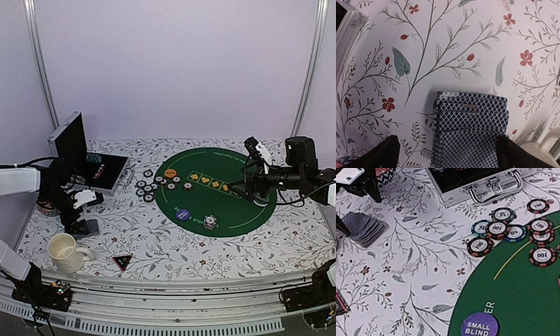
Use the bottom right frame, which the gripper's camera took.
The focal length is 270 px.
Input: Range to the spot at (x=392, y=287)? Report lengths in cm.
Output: Approx. 42.5 centimetres
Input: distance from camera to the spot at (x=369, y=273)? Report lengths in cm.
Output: Approx. 46.3 centimetres
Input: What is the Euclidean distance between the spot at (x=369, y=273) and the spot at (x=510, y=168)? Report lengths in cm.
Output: Approx. 32.9 centimetres
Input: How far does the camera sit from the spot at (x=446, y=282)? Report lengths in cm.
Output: Approx. 40.1 centimetres
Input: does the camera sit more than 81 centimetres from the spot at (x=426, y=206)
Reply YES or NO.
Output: NO
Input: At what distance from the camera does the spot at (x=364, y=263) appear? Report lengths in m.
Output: Approx. 0.484 metres
